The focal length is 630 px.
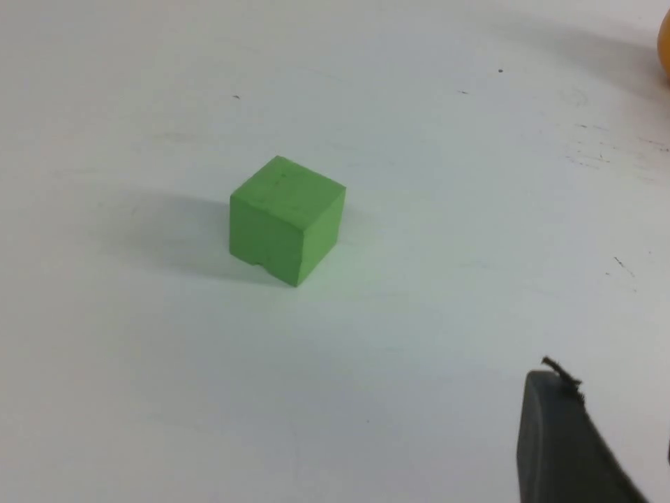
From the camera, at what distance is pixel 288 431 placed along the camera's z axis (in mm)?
220

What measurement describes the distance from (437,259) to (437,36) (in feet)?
0.747

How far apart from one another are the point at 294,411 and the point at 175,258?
0.087 meters

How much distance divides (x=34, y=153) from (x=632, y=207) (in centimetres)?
30.7

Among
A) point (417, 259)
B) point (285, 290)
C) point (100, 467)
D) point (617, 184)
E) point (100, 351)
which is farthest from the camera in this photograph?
point (617, 184)

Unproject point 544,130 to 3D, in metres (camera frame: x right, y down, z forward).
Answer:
(0.130, -0.075, 0.385)

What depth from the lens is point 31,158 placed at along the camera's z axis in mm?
300

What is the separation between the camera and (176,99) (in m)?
0.350

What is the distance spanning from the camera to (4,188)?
0.285 metres

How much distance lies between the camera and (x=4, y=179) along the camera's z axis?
11.35 inches

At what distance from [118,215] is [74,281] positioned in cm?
4.1

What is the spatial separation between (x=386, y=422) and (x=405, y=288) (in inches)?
2.63

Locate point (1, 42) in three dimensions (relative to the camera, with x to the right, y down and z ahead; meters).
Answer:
(-0.183, -0.115, 0.364)

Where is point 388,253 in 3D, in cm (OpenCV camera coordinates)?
(2.5, 0.1, 28.8)

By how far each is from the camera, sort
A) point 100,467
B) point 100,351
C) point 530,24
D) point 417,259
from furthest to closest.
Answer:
1. point 530,24
2. point 417,259
3. point 100,351
4. point 100,467

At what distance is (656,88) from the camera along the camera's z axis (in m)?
0.450

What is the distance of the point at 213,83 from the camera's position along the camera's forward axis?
36.7 centimetres

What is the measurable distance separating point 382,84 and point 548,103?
0.371 feet

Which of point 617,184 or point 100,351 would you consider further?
point 617,184

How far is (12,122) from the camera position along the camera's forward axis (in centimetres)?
31.7

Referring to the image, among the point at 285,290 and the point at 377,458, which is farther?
the point at 285,290

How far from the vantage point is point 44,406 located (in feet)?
0.707

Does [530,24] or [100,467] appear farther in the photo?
[530,24]
